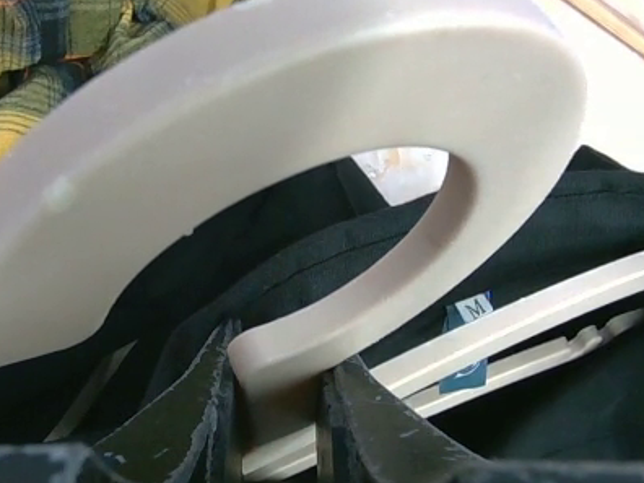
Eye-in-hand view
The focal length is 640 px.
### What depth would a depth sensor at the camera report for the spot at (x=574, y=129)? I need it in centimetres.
9

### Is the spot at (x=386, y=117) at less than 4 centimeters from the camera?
no

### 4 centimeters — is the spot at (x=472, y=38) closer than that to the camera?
no

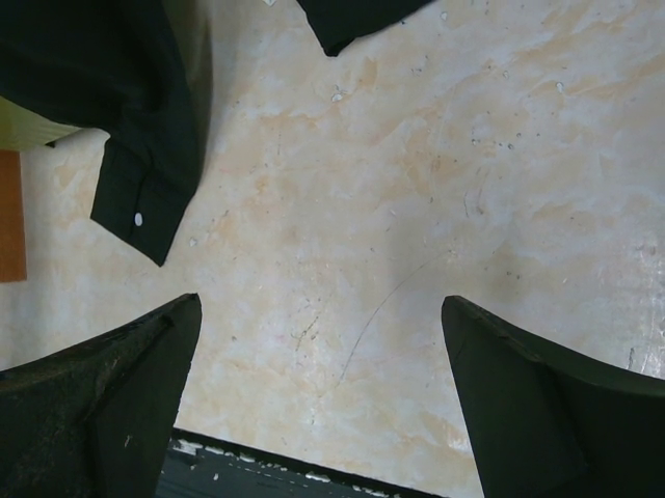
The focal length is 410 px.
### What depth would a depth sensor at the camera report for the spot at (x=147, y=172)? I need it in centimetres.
36

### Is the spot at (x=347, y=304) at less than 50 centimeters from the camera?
yes

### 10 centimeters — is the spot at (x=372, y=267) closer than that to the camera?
no

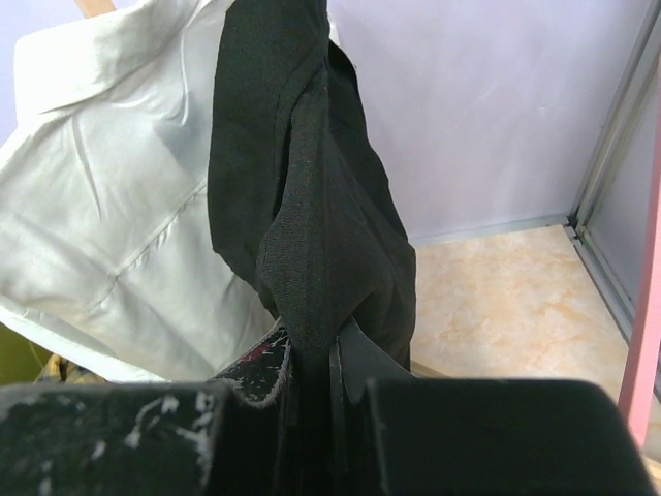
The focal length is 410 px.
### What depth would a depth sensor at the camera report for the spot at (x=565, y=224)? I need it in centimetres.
71

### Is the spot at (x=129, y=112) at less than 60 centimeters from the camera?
yes

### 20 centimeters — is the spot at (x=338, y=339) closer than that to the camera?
yes

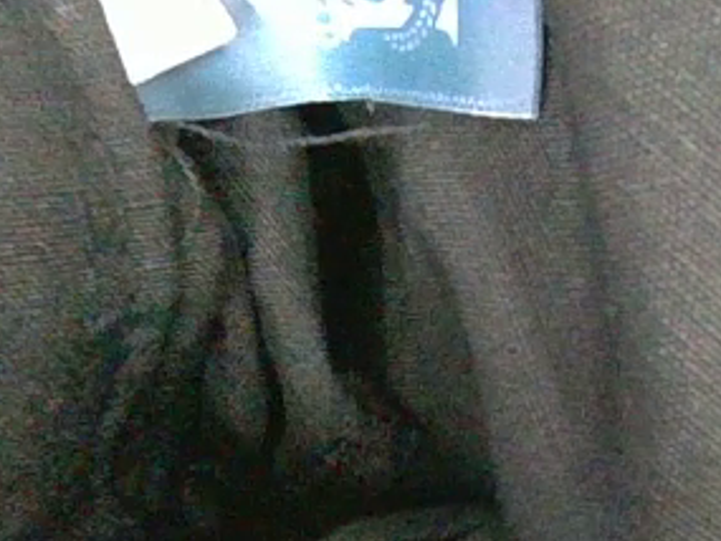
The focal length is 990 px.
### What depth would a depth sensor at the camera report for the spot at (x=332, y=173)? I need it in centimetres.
12

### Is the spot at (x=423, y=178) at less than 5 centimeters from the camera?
no

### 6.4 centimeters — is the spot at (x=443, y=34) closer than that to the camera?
no

